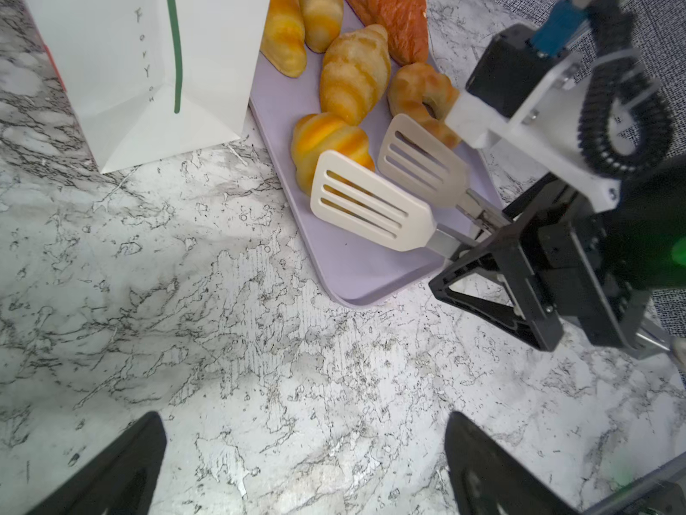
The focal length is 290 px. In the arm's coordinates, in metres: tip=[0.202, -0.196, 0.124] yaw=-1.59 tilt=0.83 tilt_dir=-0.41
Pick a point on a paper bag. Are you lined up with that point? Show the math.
Paper bag: at (153, 63)
Where the gripper would land if lowered vertically: (232, 391)
Error right in the image ≈ -0.066 m
Error up in the image ≈ 0.165 m
Image right, in the arm's axes = (cos(yaw), sin(yaw)) = (cos(-1.59), sin(-1.59)) = (-0.019, -1.000)
Image up, in the arm's axes = (-sin(yaw), cos(yaw)) = (1.000, -0.019)
Move = error right × image right + error up × image up = -0.066 × (-0.019, -1.000) + 0.165 × (1.000, -0.019) = (0.166, 0.063) m
New position = tip + move = (0.202, -0.196) + (0.166, 0.063) = (0.368, -0.133) m
Distance to move = √(0.166² + 0.063²) = 0.178 m
Lined up (within 0.02 m)? 0.178 ≥ 0.02, so no
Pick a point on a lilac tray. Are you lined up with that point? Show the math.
Lilac tray: at (362, 271)
Where the gripper would land if lowered vertically: (232, 391)
Error right in the image ≈ 0.110 m
Error up in the image ≈ 0.090 m
Image right, in the arm's axes = (cos(yaw), sin(yaw)) = (cos(-1.59), sin(-1.59)) = (-0.019, -1.000)
Image up, in the arm's axes = (-sin(yaw), cos(yaw)) = (1.000, -0.019)
Move = error right × image right + error up × image up = 0.110 × (-0.019, -1.000) + 0.090 × (1.000, -0.019) = (0.088, -0.112) m
New position = tip + move = (0.202, -0.196) + (0.088, -0.112) = (0.290, -0.308) m
Distance to move = √(0.088² + (-0.112)²) = 0.142 m
Lined up (within 0.02 m)? 0.142 ≥ 0.02, so no
